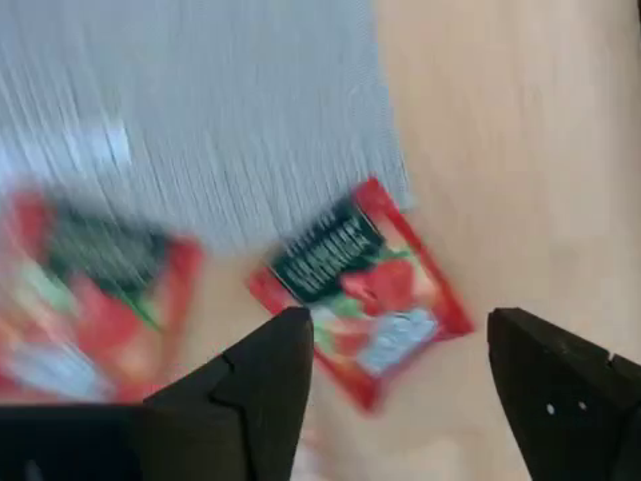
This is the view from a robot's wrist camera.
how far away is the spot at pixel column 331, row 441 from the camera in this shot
About 18.6 cm
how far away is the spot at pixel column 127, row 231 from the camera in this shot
About 16.8 cm
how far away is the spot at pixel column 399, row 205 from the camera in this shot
About 17.7 cm
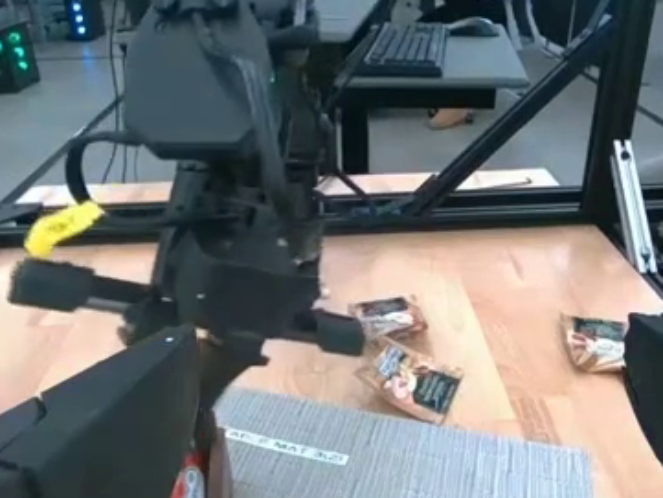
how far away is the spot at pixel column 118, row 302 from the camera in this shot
About 29.8 cm
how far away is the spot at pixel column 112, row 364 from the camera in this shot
About 8.8 cm
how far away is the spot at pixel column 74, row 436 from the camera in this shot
About 6.8 cm
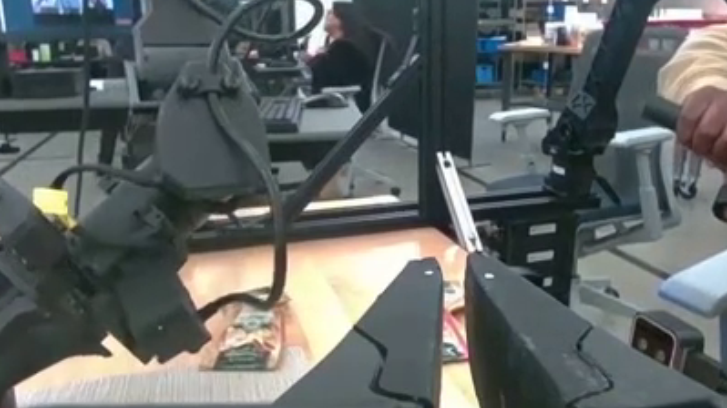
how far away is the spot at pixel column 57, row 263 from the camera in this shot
About 33.1 cm
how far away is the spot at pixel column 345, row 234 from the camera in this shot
About 81.3 cm
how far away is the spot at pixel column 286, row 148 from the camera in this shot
About 120.8 cm
